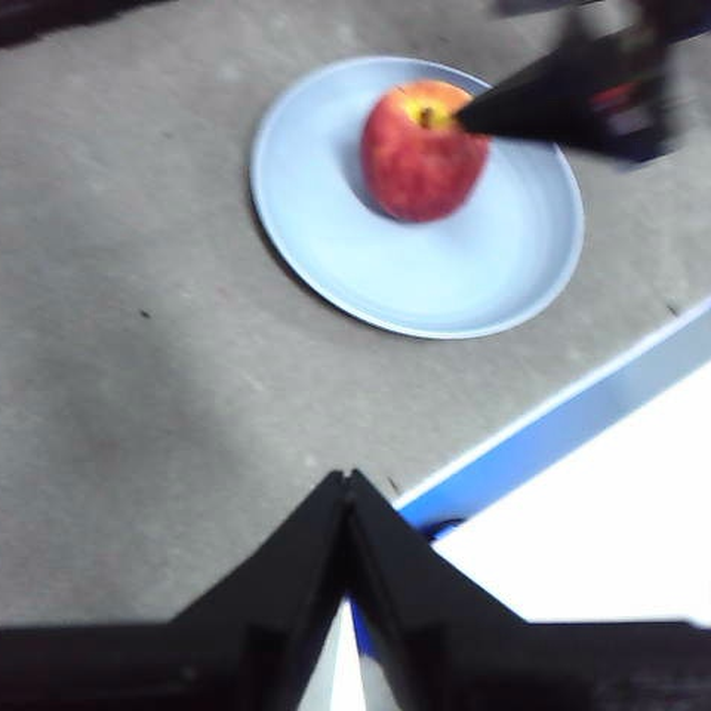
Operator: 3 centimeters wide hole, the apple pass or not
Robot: No.
